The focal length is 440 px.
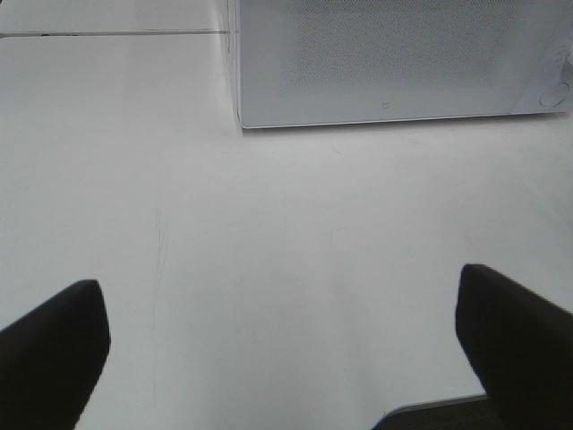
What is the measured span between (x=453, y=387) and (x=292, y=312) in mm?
142

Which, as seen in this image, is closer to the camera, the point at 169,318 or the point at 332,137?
the point at 169,318

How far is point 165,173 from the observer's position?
1.611 feet

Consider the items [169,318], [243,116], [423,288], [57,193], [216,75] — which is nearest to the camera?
[169,318]

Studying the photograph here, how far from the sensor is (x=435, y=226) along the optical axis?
46.4 cm

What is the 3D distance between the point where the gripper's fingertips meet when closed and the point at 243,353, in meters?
0.263

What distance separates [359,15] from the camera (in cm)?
44.2

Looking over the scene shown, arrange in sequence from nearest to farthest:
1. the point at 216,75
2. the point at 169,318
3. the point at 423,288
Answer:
1. the point at 169,318
2. the point at 423,288
3. the point at 216,75

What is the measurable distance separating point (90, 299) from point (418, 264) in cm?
36.9

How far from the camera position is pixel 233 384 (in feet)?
1.137

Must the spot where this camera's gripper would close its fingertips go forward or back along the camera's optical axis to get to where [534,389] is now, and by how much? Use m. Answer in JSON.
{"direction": "back", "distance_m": 0.031}

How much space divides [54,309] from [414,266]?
0.378m

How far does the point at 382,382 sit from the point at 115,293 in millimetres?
239

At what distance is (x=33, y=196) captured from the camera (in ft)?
1.502

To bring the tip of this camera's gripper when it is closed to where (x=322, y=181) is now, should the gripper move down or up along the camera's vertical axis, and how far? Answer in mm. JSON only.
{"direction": "up", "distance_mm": 48}

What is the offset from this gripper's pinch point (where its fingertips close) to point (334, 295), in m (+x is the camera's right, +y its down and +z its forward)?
(0.045, 0.059, 0.283)

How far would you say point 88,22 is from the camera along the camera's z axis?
0.694 meters

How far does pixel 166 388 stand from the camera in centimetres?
34.2

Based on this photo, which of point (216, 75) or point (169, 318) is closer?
point (169, 318)

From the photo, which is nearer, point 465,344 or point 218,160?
point 465,344

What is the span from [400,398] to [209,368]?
0.499 feet

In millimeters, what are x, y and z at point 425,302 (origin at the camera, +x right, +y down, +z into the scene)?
(128, 97, 405)

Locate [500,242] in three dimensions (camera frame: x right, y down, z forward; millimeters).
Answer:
(221, 48, 456)

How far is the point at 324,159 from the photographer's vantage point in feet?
1.709

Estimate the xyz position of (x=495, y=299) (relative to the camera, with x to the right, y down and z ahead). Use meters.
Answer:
(0.048, 0.024, 0.102)

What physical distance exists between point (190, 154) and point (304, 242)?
6.95 inches

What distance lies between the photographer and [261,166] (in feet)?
1.665
